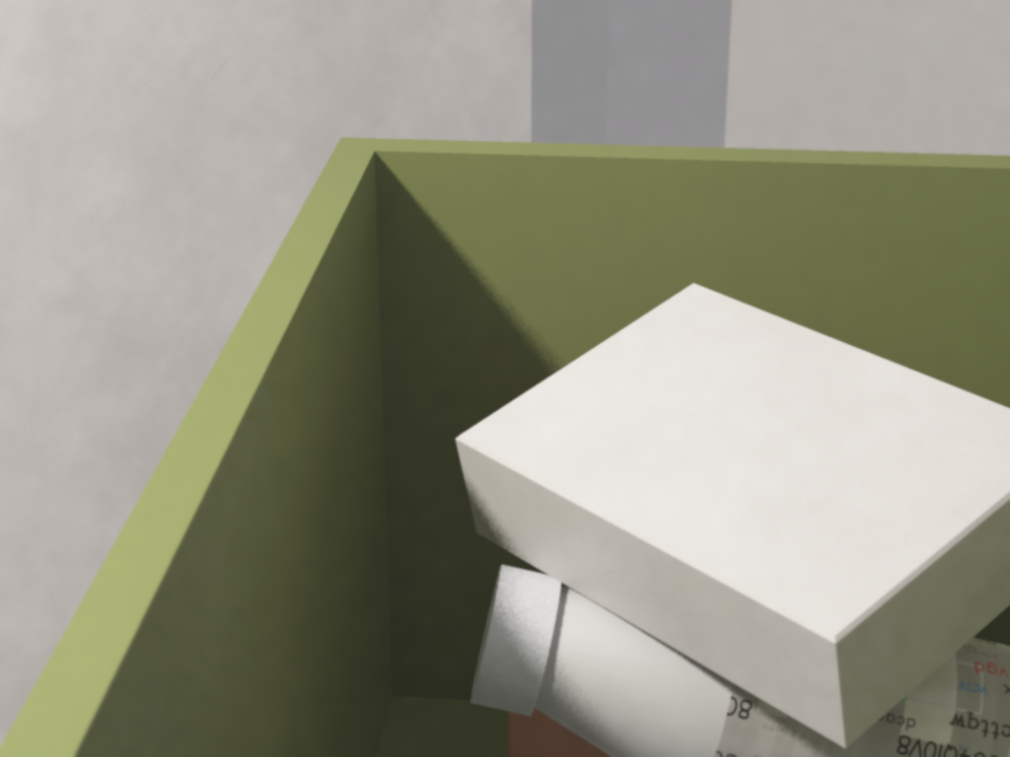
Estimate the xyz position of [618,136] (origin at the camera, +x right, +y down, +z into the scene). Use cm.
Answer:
(10.3, -21.9, 169.8)

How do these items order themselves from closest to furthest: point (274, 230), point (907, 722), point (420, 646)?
point (907, 722) < point (420, 646) < point (274, 230)

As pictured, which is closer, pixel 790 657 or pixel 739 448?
pixel 790 657

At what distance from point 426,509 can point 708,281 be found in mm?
103

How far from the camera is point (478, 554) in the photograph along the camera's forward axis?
529mm

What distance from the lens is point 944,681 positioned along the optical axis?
385mm

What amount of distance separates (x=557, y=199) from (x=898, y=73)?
2991 mm

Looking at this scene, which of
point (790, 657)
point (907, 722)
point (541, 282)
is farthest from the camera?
point (541, 282)

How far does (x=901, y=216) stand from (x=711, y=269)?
0.164 ft

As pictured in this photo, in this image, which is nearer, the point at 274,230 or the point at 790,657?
the point at 790,657

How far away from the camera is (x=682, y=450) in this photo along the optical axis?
1.260 ft

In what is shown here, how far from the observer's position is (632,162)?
476mm

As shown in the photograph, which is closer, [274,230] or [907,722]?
[907,722]

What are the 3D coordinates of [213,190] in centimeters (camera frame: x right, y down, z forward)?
(-14.0, -9.0, 90.2)

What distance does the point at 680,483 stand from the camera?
0.375 meters

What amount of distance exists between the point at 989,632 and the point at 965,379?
0.257 feet

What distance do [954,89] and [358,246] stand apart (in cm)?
295.2

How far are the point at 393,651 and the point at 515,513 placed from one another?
0.521 ft

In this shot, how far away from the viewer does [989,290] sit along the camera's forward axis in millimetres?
482

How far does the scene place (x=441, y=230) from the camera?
489 mm

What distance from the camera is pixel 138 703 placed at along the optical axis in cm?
27.9

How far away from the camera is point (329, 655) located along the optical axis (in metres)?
0.443

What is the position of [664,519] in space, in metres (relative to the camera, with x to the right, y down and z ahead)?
(0.031, 0.028, 0.366)
